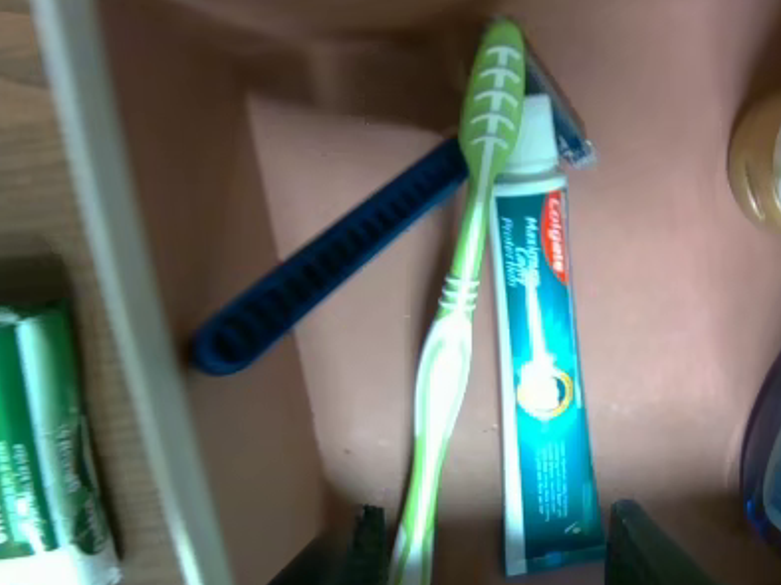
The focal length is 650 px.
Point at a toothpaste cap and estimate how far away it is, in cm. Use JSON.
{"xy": [534, 159], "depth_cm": 16.6}
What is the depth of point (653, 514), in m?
0.209
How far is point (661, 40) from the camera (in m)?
0.176
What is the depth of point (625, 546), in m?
0.082
